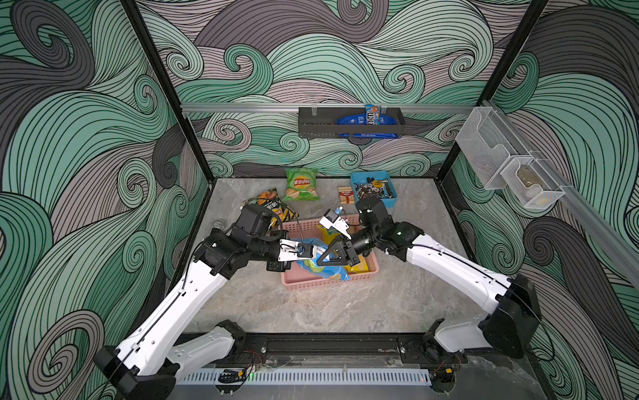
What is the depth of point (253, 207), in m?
0.53
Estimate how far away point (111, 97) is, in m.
0.67
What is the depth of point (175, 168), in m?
0.98
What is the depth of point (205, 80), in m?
0.91
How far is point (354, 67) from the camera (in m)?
0.87
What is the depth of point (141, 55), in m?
0.79
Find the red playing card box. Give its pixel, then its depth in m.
(346, 196), 1.135 m
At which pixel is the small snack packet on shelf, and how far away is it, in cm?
(372, 111), 92.5 cm
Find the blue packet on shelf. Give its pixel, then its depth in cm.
(355, 119), 94.9 cm
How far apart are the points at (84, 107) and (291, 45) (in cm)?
61.3
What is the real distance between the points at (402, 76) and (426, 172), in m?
0.54
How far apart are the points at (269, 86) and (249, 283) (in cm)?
74.4
